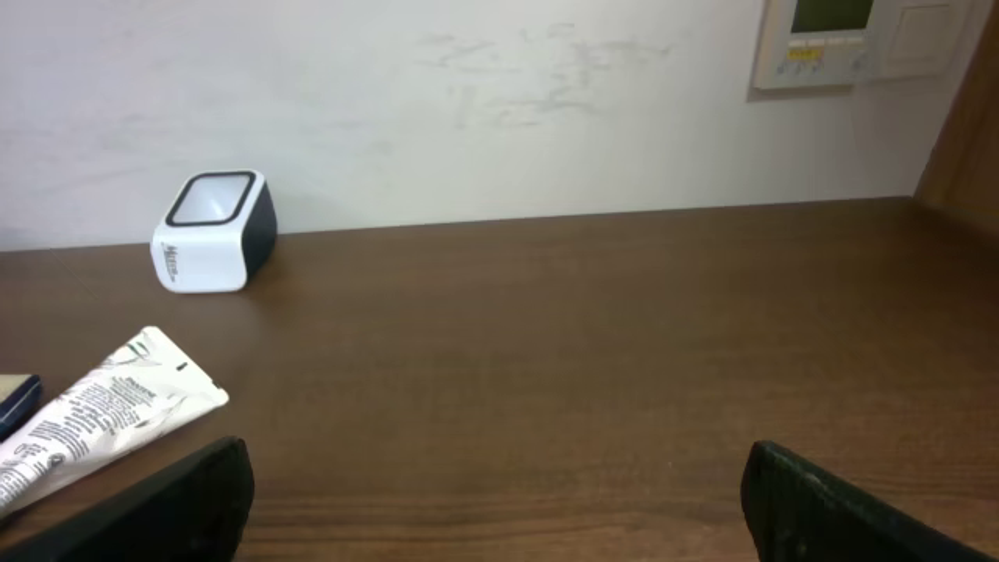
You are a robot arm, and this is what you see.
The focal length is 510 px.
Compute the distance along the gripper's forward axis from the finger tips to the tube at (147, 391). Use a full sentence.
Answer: Only counting the approach direction, the tube at (147, 391) is forward of the fingertip plane by 19.7 centimetres.
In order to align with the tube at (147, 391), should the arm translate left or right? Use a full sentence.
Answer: The lateral correction needed for the tube at (147, 391) is to the left.
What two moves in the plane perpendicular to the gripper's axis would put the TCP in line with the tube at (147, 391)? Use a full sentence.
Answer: Aligning the claw with the tube at (147, 391) in the gripper's frame takes 23.1 centimetres to the left and 13.4 centimetres down.
